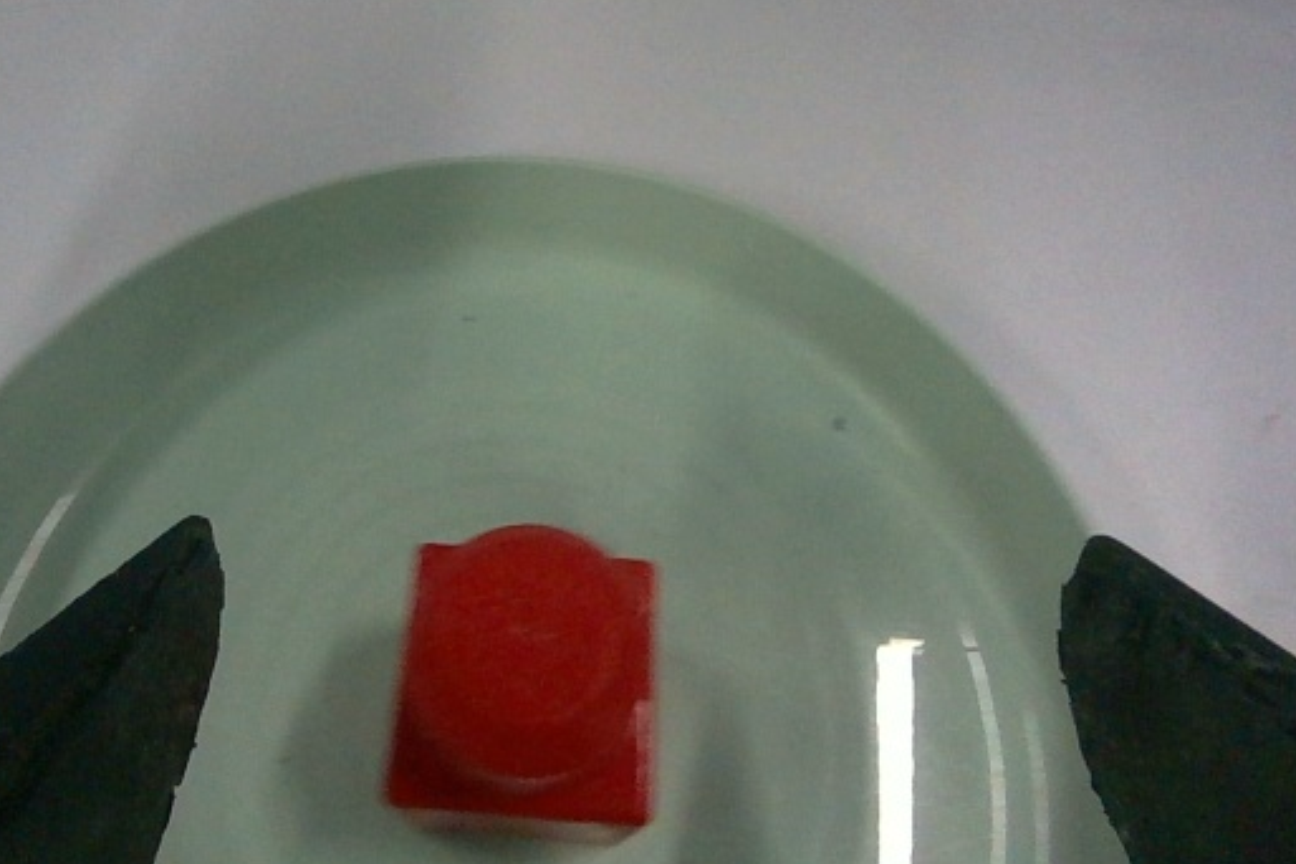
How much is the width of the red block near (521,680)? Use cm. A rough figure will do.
3cm
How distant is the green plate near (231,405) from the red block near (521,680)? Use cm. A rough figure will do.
9cm
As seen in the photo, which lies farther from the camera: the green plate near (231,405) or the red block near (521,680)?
the green plate
